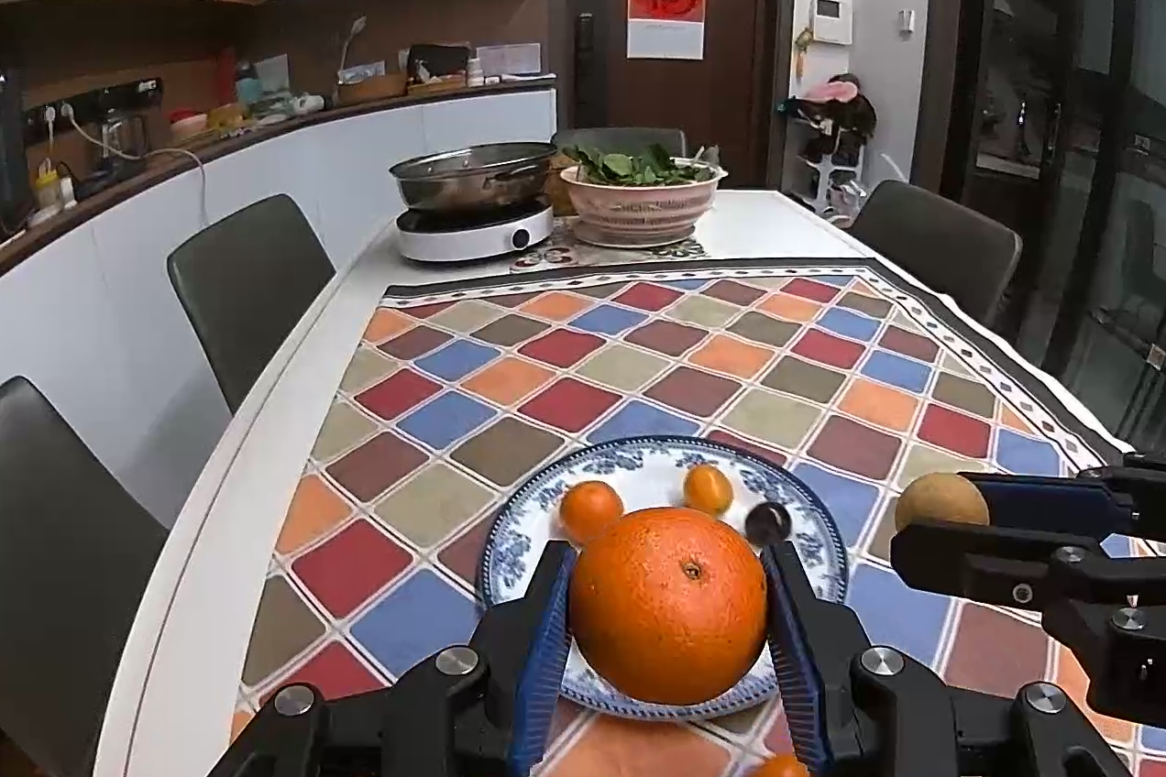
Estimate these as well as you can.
### Is the 22 mm opening of the gripper wide enough for the large orange @ column 666, row 598? Reply YES or NO.
NO.

### The blue-and-white plate @ column 646, row 470 is the target. Does the large orange @ column 666, row 598 need to go farther from the camera or closer to it to reach it? Answer with one word.
farther

